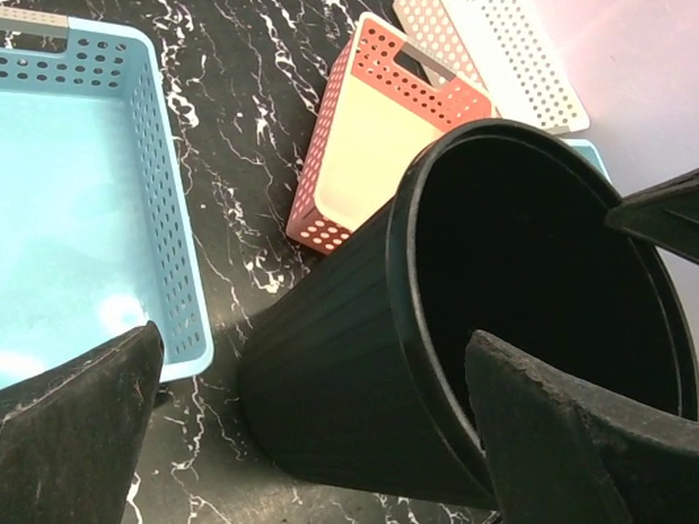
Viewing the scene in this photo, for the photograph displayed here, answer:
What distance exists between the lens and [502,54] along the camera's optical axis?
864mm

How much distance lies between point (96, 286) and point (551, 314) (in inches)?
14.46

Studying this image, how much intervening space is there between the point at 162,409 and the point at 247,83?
1.202ft

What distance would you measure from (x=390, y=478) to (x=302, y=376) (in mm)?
85

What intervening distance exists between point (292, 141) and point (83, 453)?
0.518 m

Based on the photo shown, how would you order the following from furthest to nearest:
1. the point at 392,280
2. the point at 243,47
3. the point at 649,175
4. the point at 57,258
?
1. the point at 649,175
2. the point at 243,47
3. the point at 57,258
4. the point at 392,280

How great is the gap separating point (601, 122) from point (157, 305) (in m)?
0.699

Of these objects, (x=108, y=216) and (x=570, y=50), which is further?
(x=570, y=50)

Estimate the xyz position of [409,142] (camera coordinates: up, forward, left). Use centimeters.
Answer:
(15.7, 68.6, -7.8)

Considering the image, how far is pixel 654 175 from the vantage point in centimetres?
76.5

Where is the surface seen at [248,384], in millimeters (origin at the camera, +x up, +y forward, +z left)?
(-103, 428, 85)

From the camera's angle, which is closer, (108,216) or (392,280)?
(392,280)

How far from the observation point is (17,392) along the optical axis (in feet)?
0.290

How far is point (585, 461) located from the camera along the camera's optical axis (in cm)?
8.4

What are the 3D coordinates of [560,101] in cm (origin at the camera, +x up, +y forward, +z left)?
(24.7, 81.7, -32.4)

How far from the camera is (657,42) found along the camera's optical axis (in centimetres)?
72.0

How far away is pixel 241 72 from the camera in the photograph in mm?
579

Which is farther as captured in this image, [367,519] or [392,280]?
[367,519]

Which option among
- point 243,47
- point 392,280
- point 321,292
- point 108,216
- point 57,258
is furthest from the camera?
point 243,47

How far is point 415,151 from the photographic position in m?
0.687

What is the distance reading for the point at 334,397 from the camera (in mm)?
307

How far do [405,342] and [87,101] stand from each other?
0.395 metres

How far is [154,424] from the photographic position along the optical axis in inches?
15.78
